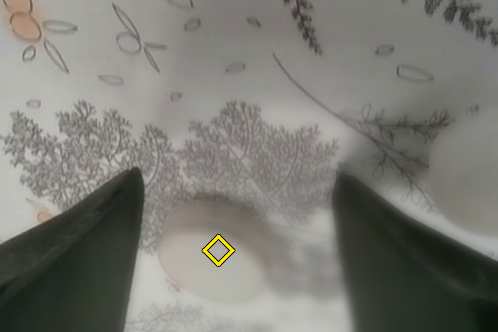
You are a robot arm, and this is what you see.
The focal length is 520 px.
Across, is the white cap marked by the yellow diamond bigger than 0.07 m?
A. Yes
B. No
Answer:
B
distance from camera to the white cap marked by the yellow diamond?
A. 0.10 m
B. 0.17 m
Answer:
B
